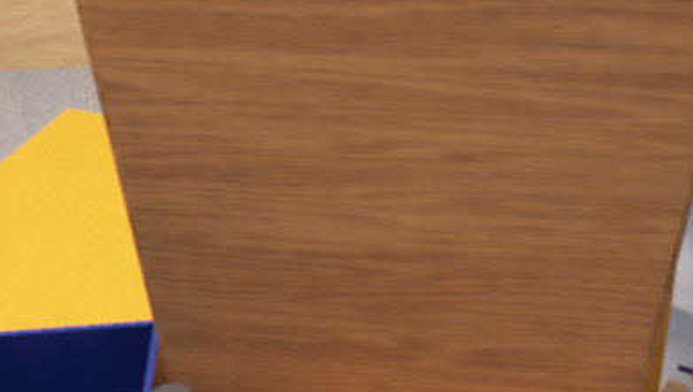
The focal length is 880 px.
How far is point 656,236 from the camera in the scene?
0.714 meters

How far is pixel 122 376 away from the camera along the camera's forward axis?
0.999 metres

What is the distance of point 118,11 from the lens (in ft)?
2.200

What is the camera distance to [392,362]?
0.845 m

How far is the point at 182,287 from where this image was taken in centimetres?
82.5

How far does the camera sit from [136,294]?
117.9cm
